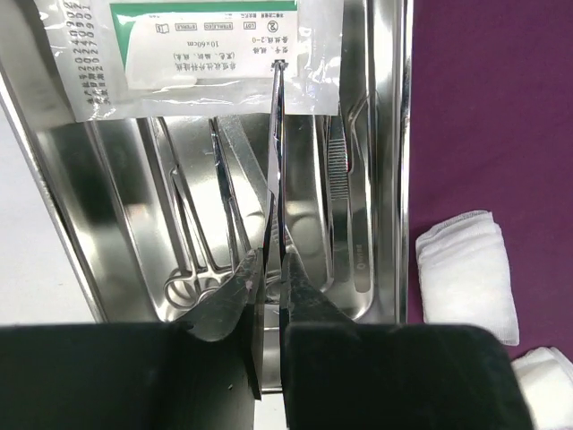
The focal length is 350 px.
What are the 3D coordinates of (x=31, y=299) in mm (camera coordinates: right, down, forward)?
(-174, 54, 234)

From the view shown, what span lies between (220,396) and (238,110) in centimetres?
14.7

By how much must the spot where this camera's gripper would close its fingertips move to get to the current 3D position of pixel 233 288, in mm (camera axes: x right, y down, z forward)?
(-10, 3, -49)

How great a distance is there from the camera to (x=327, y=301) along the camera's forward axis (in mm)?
91

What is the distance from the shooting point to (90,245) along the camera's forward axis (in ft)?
0.572

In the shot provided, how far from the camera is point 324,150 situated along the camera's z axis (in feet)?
0.615

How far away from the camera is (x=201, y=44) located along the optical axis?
0.158 meters

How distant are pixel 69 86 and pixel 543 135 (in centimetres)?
23.9

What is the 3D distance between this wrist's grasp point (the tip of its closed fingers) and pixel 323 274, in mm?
76

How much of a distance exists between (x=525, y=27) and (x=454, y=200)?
89 mm

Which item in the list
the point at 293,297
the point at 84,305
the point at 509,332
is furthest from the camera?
the point at 84,305

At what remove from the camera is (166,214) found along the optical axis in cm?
20.7

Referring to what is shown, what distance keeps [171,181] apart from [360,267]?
123 millimetres

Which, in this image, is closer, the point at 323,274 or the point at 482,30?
the point at 482,30

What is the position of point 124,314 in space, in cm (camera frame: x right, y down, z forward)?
(-9.5, 5.4, 20.0)

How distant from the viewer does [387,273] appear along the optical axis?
19.4cm

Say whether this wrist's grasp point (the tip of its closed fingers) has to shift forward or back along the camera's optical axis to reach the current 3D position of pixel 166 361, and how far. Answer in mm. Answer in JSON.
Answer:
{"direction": "back", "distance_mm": 109}

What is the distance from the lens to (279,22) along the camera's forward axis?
0.157 m

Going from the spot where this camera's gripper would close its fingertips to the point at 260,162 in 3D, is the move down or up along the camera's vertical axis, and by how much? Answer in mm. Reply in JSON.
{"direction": "up", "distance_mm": 48}

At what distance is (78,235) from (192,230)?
62 mm

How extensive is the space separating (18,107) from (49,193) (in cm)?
3.7

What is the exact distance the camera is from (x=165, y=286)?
0.735 ft

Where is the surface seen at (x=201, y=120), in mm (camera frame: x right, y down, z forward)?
(-46, -52, 184)

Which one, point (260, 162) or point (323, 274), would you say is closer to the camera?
point (260, 162)

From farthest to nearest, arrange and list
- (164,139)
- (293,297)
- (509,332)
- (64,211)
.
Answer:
(509,332), (164,139), (64,211), (293,297)

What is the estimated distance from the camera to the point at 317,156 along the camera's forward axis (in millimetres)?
189

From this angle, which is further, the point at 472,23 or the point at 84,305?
the point at 84,305
